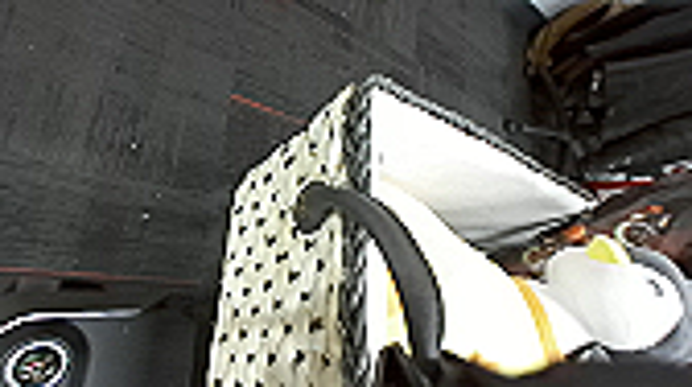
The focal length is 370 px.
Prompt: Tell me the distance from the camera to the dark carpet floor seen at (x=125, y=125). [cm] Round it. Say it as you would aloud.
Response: seventy-three centimetres

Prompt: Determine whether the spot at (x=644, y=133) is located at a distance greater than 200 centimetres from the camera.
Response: no

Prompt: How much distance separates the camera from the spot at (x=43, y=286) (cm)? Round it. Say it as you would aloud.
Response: sixty-three centimetres

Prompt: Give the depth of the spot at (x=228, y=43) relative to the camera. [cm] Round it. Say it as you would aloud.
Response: eighty-nine centimetres

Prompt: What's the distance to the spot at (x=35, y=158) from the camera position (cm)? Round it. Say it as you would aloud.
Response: sixty-four centimetres

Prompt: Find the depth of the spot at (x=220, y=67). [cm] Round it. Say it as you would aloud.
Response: eighty-seven centimetres

